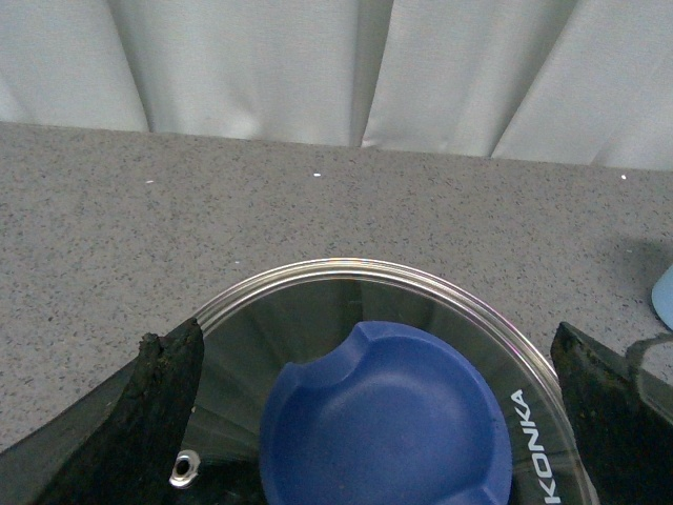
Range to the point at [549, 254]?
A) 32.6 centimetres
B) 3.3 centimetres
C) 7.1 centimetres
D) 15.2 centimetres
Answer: A
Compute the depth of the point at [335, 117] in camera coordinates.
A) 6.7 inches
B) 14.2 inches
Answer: B
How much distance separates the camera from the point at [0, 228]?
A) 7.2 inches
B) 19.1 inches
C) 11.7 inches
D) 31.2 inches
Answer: C
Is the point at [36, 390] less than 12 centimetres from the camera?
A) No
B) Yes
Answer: A
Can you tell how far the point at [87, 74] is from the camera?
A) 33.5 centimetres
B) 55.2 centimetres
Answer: A
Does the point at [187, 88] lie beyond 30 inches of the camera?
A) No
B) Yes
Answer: A
